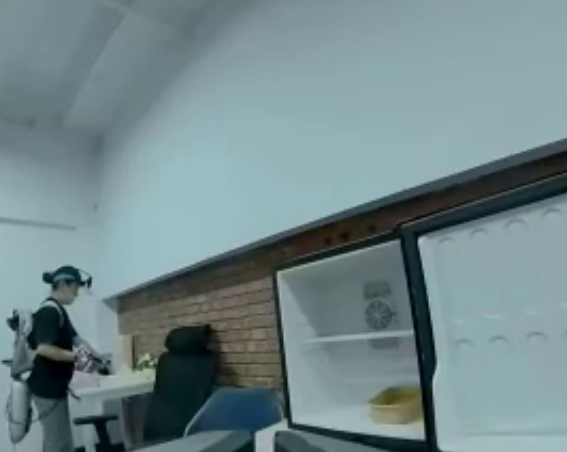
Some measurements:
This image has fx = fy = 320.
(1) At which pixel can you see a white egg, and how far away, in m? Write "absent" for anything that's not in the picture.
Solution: absent
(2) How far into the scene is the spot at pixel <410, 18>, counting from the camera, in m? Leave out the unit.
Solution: 1.10
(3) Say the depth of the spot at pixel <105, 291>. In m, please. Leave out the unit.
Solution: 2.69
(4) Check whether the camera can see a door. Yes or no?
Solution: Yes.
